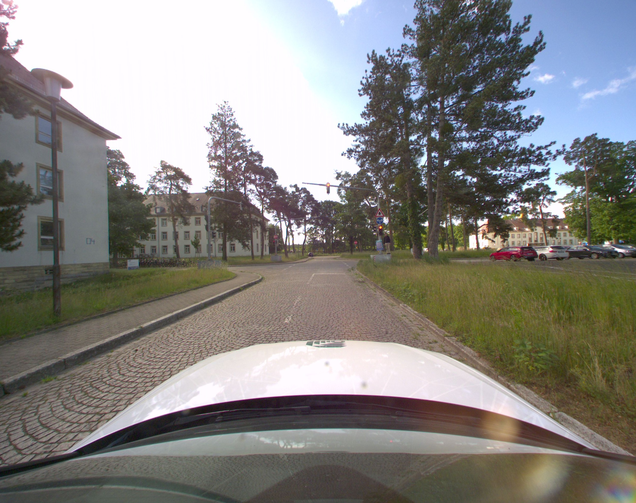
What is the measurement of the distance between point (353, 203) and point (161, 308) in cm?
4404

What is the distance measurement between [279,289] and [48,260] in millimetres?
17879

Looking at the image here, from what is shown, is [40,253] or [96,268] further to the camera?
[96,268]

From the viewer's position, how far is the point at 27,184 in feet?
26.2

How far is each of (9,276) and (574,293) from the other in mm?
25154

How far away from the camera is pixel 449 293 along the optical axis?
5.29m

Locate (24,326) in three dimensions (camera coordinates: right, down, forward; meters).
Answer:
(-5.86, 1.48, 4.69)

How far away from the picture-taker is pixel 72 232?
58.0 feet

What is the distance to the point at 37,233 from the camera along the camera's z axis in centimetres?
1556

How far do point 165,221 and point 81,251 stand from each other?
48.4 m

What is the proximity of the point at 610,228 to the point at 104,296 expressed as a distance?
9554 cm

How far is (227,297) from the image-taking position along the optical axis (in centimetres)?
923

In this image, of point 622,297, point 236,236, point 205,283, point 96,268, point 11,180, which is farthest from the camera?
point 236,236

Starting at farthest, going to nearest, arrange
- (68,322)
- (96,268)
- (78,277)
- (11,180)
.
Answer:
1. (96,268)
2. (78,277)
3. (11,180)
4. (68,322)

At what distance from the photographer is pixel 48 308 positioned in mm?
5561

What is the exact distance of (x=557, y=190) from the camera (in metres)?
72.9

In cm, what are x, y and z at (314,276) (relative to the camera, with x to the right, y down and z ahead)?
(-49, 160, 1478)

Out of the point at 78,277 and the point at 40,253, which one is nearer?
the point at 40,253

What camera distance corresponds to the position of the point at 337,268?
21.4 metres

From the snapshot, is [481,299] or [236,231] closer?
[481,299]

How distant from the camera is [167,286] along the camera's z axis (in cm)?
920

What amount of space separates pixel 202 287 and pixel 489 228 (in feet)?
143

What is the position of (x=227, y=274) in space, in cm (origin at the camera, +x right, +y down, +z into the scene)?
(-603, 153, 1508)
